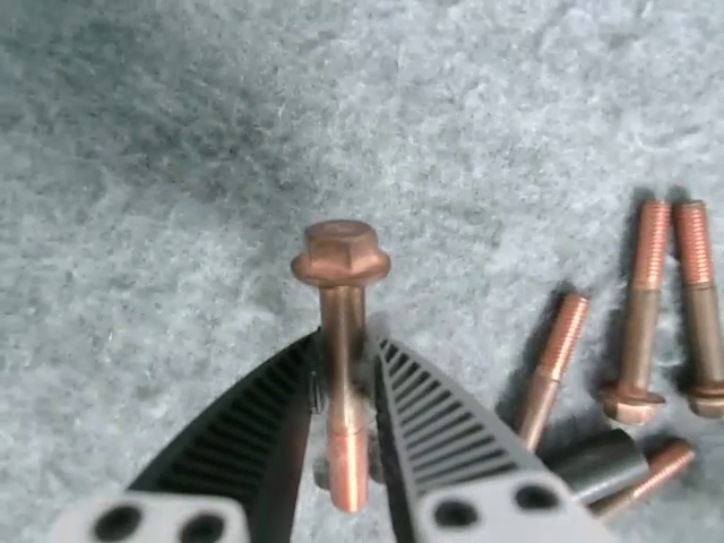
how far the copper hex-flange bolt at (341, 258) from the point at (720, 209) 134 mm
how far the point at (623, 463) from the point at (156, 88) 187 mm
How far back from the lens is the copper hex-flange bolt at (341, 258)? 113 mm
Is the camera closer to the point at (347, 505) than to the point at (258, 320)? Write 1 for yes and 0 for no. 1
Estimate the camera's range to the point at (623, 463). 166 mm
Let me know the depth of the point at (95, 121). 153 mm
